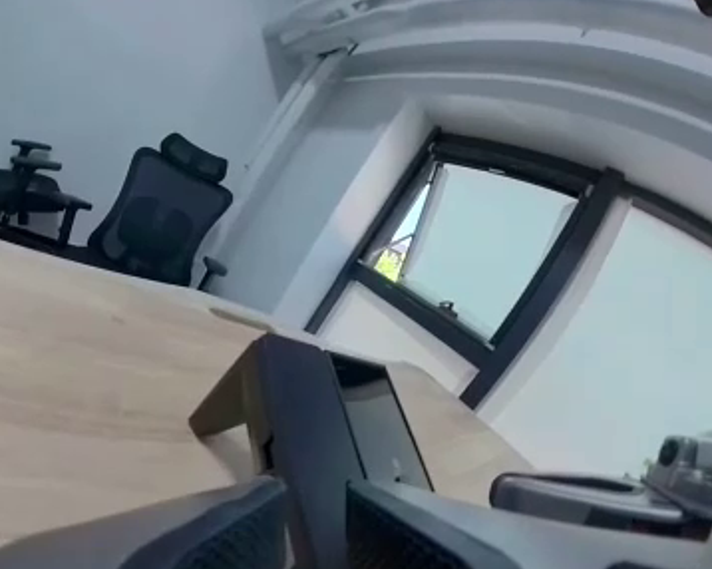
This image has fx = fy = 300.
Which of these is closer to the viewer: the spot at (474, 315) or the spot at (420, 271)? The spot at (474, 315).
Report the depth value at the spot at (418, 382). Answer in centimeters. About 73 centimeters.
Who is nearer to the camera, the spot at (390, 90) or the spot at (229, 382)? The spot at (229, 382).
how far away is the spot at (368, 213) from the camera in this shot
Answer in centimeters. About 154 centimeters.
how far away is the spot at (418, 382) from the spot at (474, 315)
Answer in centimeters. About 81 centimeters.
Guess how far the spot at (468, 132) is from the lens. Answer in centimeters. About 143 centimeters.
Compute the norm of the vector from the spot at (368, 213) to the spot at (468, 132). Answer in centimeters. About 64 centimeters.
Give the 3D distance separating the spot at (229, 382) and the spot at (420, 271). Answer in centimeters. About 159 centimeters.
